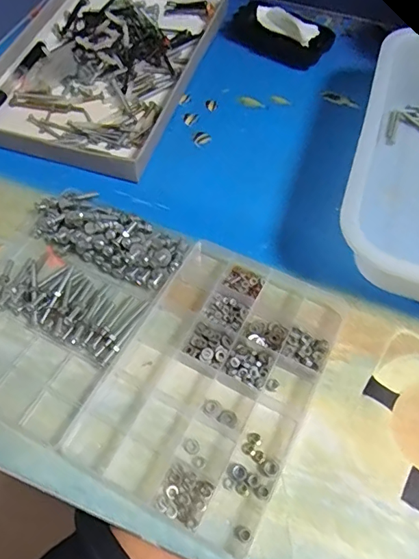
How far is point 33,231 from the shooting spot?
38.6 cm

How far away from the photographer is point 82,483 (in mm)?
300

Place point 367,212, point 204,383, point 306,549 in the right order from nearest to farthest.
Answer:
1. point 306,549
2. point 204,383
3. point 367,212

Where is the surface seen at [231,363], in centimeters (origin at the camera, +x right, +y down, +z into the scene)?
(1.5, 5.9, 32.8)

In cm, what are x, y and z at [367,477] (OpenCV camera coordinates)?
(10.2, 12.8, 30.9)

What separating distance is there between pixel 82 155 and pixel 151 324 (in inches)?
7.29

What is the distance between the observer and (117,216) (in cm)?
39.3

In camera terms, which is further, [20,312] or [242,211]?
[242,211]

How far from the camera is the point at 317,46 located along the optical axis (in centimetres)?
50.0

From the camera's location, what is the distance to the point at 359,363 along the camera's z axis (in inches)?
13.72

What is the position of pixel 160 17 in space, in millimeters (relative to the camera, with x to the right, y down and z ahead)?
(-58, -308, 544)

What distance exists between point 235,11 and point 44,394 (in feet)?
1.492

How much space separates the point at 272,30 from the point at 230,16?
0.053 metres

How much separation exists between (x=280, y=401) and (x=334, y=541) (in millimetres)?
88

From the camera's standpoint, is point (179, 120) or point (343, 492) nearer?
point (343, 492)

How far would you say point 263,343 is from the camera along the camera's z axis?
34.5 cm

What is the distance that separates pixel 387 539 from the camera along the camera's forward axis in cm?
29.1

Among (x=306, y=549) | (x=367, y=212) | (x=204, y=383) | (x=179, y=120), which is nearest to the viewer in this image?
(x=306, y=549)

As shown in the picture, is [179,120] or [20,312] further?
[179,120]

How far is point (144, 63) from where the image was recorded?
1.612 ft

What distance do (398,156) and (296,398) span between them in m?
0.258

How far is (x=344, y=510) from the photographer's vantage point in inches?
11.74

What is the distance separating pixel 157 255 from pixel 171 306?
4.2 cm
